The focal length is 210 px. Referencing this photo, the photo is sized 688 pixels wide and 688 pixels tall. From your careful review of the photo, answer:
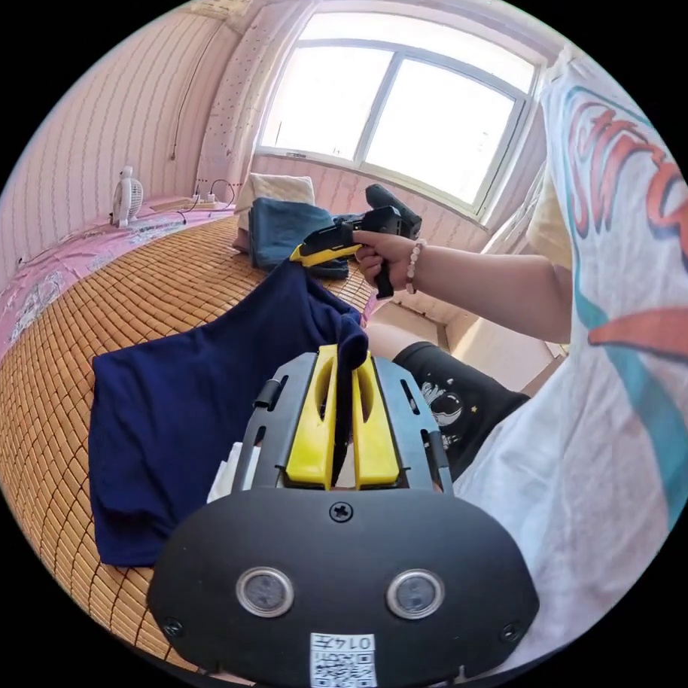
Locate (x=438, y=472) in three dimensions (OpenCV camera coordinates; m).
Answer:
(0.032, 0.043, 0.060)

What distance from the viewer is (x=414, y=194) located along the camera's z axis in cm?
122.1

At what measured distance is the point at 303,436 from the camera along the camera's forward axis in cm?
7.1

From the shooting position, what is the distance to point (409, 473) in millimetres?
58

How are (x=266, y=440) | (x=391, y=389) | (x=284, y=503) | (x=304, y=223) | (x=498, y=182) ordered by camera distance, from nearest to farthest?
(x=284, y=503) → (x=266, y=440) → (x=391, y=389) → (x=304, y=223) → (x=498, y=182)

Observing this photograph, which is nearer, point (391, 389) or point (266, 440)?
point (266, 440)

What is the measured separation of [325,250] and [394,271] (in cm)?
9.9

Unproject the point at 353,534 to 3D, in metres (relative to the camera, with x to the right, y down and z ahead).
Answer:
(0.002, 0.046, 0.039)

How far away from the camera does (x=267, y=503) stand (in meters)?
0.04

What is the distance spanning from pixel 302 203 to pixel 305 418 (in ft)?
2.11

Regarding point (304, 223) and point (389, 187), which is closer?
point (304, 223)

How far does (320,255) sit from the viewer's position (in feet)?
0.94

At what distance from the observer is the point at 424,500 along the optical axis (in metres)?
0.05

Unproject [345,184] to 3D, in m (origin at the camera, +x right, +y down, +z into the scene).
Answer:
(0.005, -1.171, 1.298)

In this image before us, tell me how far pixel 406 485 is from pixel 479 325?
142.4 cm

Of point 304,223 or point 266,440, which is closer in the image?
point 266,440

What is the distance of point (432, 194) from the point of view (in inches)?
47.92

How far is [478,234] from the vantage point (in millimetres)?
1211

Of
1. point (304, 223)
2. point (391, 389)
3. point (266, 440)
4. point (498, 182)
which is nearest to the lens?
point (266, 440)

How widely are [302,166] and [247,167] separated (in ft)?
1.49

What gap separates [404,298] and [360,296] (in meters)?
1.29

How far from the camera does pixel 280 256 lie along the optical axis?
18.87 inches

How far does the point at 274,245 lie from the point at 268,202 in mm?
140
